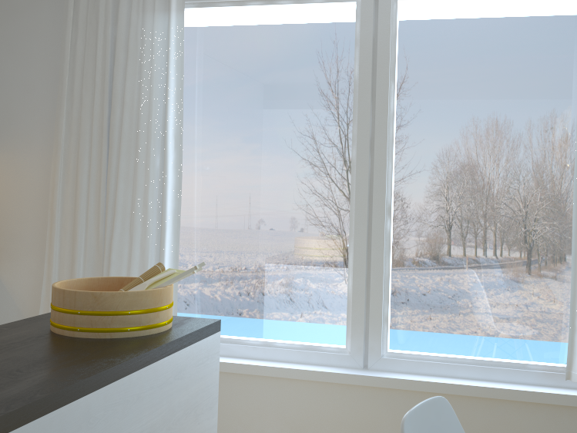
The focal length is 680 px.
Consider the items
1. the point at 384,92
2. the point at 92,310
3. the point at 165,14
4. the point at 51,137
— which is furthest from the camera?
the point at 51,137

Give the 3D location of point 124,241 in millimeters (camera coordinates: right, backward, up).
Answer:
(-838, -3558, -126)

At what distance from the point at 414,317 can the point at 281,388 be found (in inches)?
29.6

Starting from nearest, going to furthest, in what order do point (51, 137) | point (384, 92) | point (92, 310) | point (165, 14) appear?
point (92, 310), point (384, 92), point (165, 14), point (51, 137)

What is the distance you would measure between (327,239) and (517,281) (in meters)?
0.94

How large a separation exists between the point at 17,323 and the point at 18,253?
1724 millimetres

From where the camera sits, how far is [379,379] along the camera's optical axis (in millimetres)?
3246

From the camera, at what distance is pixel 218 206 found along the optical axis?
11.9 feet

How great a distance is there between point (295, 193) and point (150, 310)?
4.89ft

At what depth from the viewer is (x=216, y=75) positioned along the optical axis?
3.61 m

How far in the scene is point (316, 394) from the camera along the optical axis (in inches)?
133

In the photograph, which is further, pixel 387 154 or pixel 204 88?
pixel 204 88

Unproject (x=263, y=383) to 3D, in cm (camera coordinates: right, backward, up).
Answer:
(-12, -347, -83)

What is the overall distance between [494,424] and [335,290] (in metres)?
0.97

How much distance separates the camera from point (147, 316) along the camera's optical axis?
2.13 meters

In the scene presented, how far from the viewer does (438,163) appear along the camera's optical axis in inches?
129

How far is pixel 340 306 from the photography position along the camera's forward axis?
3.44 m

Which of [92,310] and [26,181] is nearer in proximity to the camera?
[92,310]

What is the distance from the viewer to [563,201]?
3117 millimetres

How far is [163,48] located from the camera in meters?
3.55

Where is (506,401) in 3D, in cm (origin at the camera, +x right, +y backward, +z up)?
(100, -313, -85)

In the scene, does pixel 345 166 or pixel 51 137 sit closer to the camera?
pixel 345 166

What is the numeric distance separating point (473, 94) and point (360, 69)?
1.86ft
